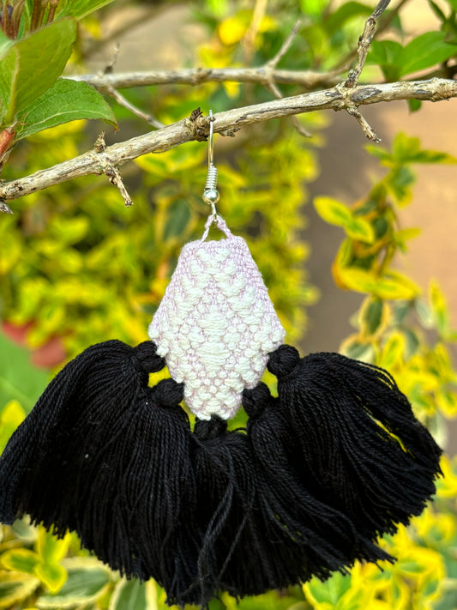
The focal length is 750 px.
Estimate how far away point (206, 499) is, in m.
0.136
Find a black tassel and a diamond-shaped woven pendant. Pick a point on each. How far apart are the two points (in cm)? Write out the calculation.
Black tassel: pixel (354, 439), depth ≈ 13.2 cm
Diamond-shaped woven pendant: pixel (216, 324), depth ≈ 13.1 cm
Offset in the image plane ≈ 3.2 cm
Depth offset = 13.2 - 13.1 = 0.1 cm
Straight-line distance = √(offset in the image plane² + depth offset²) = √(3.2² + 0.1²) = 3.2 cm
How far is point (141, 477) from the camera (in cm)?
13.1
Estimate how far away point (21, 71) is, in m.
0.110
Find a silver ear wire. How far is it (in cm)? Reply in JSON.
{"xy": [211, 172], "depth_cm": 13.2}
